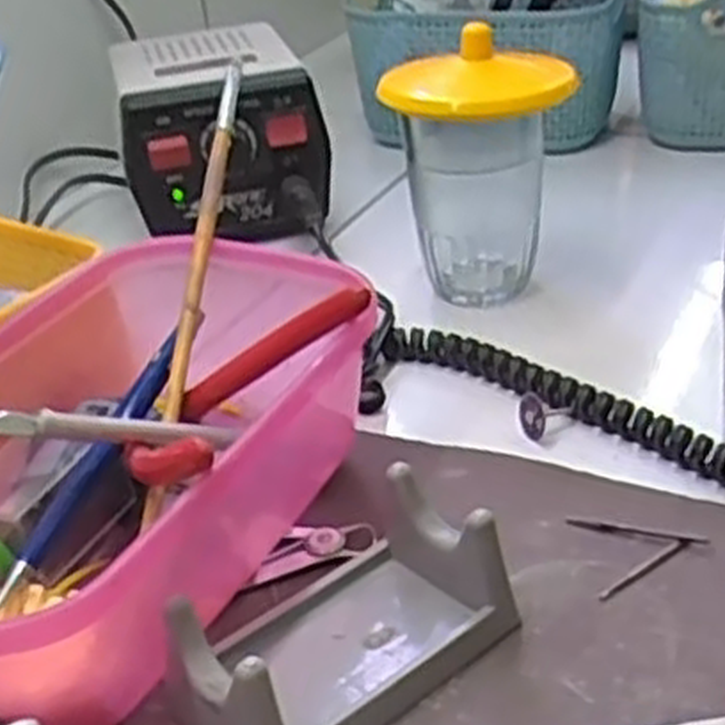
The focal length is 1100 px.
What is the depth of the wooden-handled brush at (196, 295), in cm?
39.5
